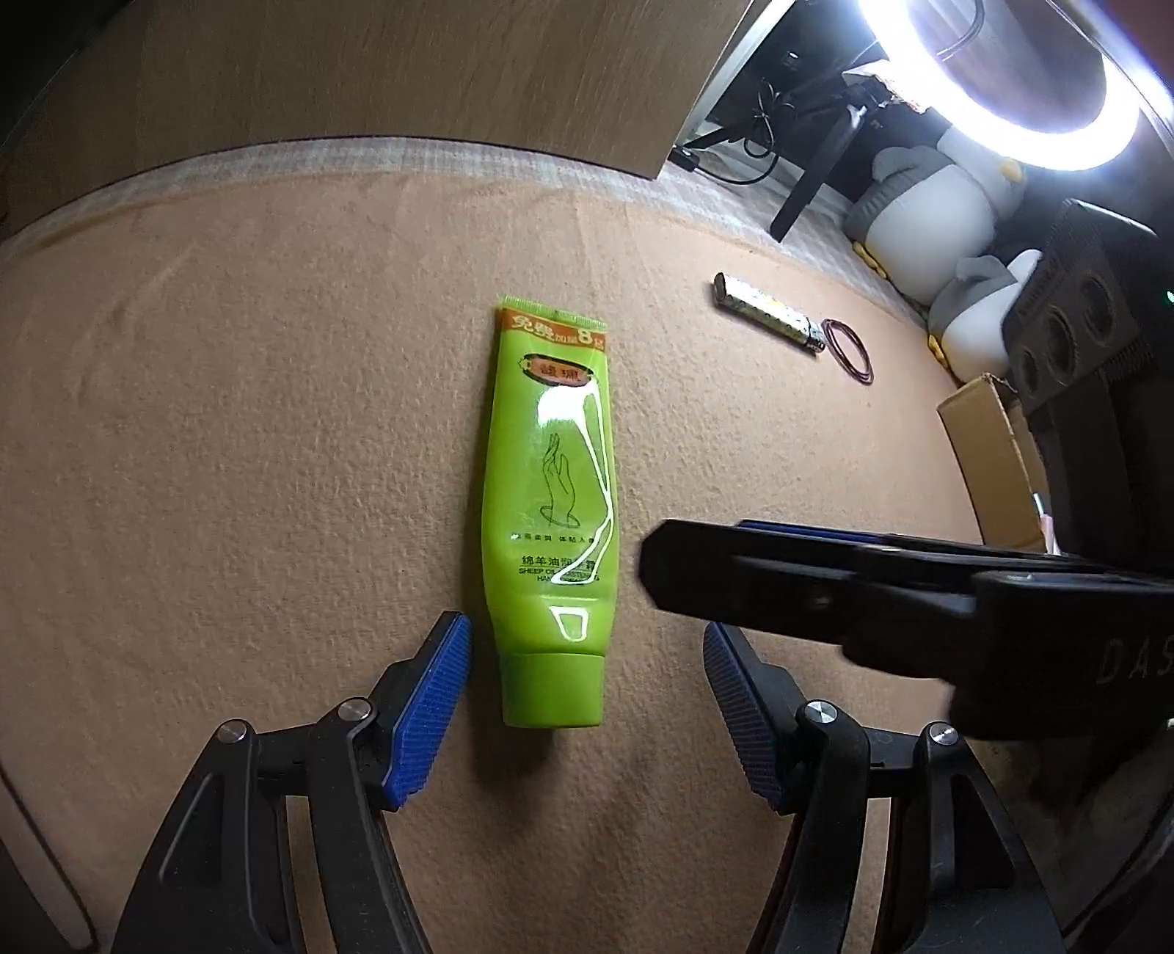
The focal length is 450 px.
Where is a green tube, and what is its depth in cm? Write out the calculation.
Pixel: (551, 507)
Endpoints: (480, 514), (616, 514)
Span in the image = 616 - 480 = 136 px
True span ≈ 4.2 cm
Depth = focal length × true span / span in the image = 450 × 4.2 / 136 = 13.9 cm
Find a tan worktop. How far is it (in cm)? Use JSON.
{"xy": [221, 441], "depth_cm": 11.2}
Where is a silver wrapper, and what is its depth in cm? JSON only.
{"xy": [767, 312], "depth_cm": 23.2}
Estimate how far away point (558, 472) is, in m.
0.141
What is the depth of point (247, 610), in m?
0.102
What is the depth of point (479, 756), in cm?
11.5
